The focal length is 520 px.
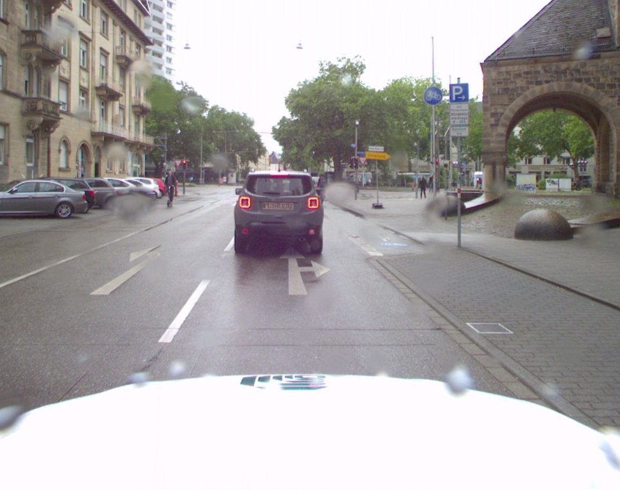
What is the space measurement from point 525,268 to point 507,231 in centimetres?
640

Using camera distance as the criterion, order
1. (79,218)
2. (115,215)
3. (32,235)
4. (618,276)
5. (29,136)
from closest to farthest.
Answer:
(618,276)
(32,235)
(79,218)
(115,215)
(29,136)

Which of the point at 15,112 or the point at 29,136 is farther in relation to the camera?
the point at 29,136

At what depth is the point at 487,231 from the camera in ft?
49.3

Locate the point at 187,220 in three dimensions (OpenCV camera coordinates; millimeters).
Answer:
(-4520, -928, 18615)

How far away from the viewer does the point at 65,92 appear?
32844 mm

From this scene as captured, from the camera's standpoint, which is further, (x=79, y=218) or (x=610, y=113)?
(x=610, y=113)

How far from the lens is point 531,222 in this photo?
12930 millimetres

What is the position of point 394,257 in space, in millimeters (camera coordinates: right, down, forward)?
(1563, 176, 10260)

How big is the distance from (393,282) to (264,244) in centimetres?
300

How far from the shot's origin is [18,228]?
15258 mm

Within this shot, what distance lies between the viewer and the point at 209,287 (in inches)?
286

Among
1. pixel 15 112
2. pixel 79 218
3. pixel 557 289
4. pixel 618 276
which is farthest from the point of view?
pixel 15 112

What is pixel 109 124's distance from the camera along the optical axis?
41634 mm

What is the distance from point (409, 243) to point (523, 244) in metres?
2.42

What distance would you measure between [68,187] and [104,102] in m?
24.8

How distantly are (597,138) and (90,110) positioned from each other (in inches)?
1312

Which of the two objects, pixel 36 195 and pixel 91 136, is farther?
pixel 91 136

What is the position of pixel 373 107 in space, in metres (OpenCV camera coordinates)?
(9.19, -20.51, 76.77)

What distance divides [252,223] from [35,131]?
2480 centimetres

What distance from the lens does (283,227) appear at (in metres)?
9.96

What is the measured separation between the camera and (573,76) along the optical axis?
75.6ft

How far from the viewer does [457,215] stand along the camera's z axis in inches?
772
